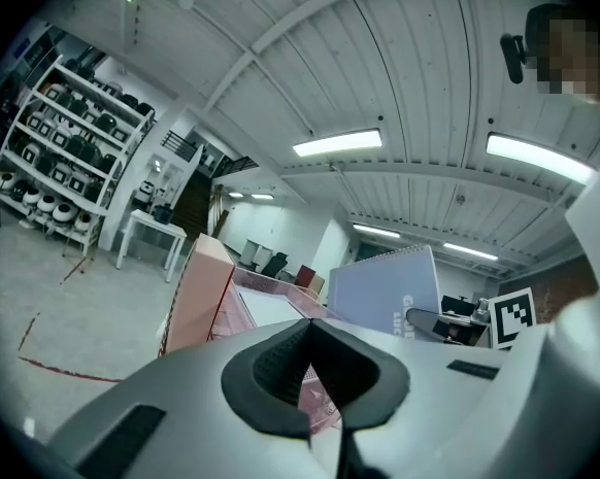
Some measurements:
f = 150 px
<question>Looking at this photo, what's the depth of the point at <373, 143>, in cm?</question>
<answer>136.2 cm</answer>
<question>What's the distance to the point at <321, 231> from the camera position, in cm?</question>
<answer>385.4 cm</answer>
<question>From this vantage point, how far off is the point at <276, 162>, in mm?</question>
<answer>3359 mm</answer>
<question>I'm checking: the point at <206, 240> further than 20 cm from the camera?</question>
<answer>Yes</answer>
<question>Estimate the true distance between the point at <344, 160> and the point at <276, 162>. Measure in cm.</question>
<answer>166.9 cm</answer>
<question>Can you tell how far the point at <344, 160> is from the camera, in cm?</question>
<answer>238.3 cm</answer>
